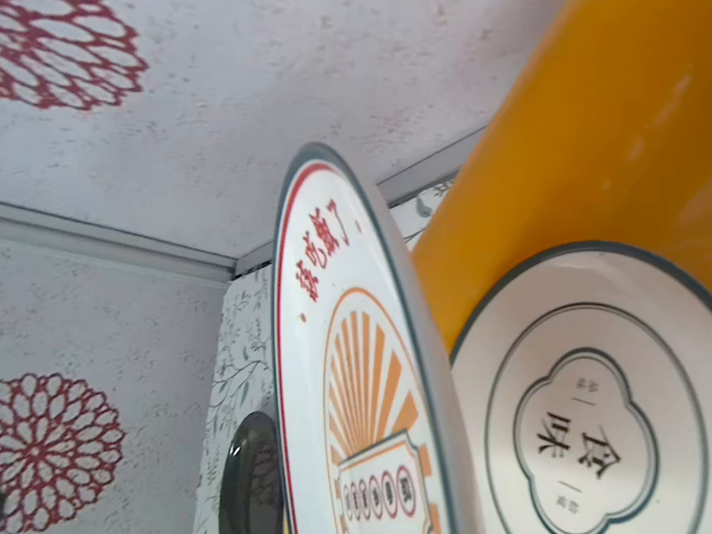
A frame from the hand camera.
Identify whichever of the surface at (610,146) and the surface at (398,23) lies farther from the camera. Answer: the surface at (398,23)
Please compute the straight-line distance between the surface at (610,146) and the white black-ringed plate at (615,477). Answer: 0.136 m
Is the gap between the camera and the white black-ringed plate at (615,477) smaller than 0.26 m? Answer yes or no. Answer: yes
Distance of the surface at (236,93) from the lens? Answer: 0.403 m
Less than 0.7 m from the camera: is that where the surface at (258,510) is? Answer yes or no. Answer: yes
